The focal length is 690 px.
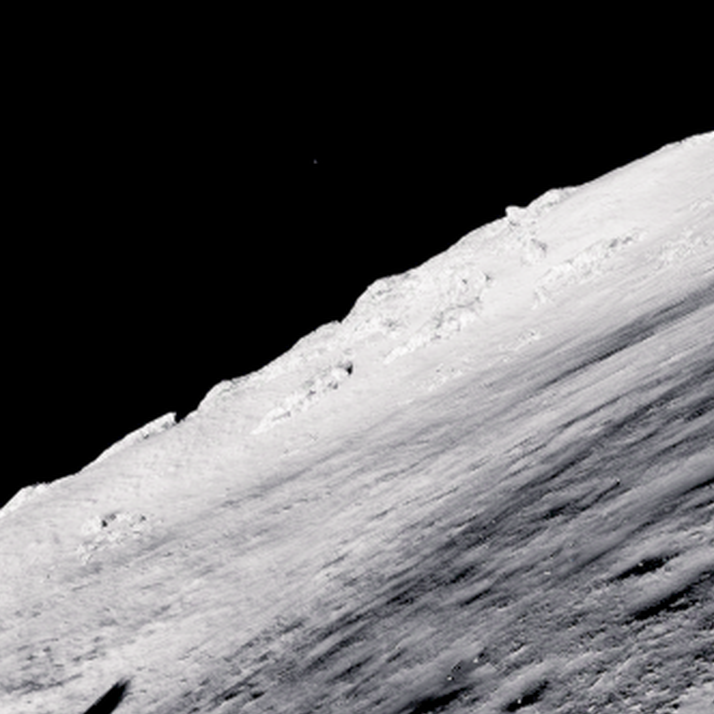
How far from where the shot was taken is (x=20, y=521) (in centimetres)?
7509

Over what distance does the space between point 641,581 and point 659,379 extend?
41.5 feet

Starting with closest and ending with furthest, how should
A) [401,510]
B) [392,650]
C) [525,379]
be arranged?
[392,650]
[401,510]
[525,379]

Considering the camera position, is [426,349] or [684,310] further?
[426,349]

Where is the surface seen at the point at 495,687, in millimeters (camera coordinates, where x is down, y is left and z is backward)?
(2876, -1217, -5886)

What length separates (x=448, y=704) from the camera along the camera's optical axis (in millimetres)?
6159

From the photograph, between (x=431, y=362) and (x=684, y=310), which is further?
(x=431, y=362)

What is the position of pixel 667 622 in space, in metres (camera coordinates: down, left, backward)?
(2.04, -2.39, -5.16)

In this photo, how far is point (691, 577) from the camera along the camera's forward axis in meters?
5.76

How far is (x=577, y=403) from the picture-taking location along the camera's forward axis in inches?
897

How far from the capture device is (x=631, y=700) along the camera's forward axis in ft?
14.4

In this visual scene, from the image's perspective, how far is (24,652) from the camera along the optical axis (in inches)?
1636

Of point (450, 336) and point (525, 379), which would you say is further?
point (450, 336)

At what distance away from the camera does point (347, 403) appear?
229ft

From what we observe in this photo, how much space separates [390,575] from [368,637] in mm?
5159

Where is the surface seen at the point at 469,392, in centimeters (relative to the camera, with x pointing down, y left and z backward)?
(275, -863, -5166)

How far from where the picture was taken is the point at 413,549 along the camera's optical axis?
1777 centimetres

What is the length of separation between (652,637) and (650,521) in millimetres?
2906

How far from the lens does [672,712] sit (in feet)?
13.1

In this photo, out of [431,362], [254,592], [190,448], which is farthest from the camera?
[190,448]

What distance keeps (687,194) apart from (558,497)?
6221 cm

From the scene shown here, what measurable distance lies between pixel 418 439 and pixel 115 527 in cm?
3648

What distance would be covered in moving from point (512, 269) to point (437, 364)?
16.7 m
